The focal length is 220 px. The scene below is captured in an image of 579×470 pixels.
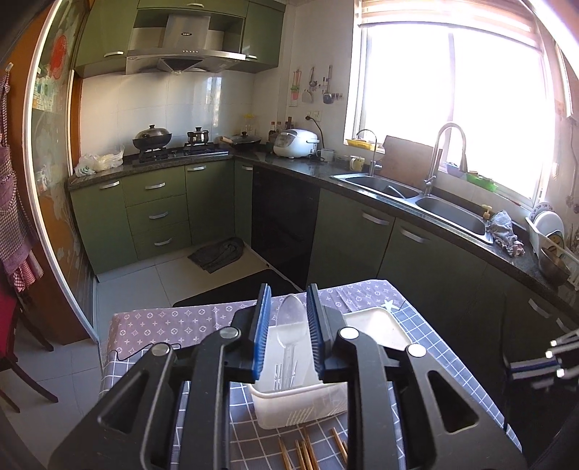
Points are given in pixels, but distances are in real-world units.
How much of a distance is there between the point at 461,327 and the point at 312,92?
5.982ft

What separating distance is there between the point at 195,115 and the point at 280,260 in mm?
1508

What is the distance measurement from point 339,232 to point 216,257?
1077 mm

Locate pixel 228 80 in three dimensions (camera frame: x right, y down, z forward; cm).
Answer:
(-57.4, -151.8, 171.8)

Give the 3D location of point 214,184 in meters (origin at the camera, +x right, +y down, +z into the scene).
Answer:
(-0.557, -0.395, 1.592)

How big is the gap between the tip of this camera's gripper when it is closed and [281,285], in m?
1.402

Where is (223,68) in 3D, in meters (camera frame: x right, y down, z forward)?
(-0.571, -1.497, 1.503)

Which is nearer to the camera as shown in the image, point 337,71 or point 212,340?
point 212,340

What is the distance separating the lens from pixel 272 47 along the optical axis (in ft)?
4.781

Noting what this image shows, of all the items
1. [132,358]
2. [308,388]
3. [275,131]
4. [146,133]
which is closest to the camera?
[308,388]

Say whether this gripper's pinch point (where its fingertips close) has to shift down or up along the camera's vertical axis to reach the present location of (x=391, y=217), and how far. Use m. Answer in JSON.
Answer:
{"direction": "up", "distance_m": 0.108}

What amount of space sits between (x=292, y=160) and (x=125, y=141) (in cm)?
142.4

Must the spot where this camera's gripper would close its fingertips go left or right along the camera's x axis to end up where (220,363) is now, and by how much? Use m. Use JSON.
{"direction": "left", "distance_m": 0.020}

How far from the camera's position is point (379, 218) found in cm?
82.7

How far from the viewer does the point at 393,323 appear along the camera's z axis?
185mm

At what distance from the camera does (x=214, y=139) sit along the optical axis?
74.87 inches

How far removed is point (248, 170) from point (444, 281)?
4.371ft

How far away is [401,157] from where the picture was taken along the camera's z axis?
115.3 cm

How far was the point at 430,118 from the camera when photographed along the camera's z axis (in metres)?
1.024

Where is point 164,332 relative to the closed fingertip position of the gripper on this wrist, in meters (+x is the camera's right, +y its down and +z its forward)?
(-0.211, 0.128, 0.183)

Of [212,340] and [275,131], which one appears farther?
[275,131]

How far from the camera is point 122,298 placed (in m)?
1.184

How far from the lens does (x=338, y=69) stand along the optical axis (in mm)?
1286

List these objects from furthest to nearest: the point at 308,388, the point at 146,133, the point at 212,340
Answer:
1. the point at 146,133
2. the point at 308,388
3. the point at 212,340

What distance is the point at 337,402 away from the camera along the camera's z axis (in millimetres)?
175

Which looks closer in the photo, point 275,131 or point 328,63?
point 328,63

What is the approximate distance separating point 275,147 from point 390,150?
2.613 feet
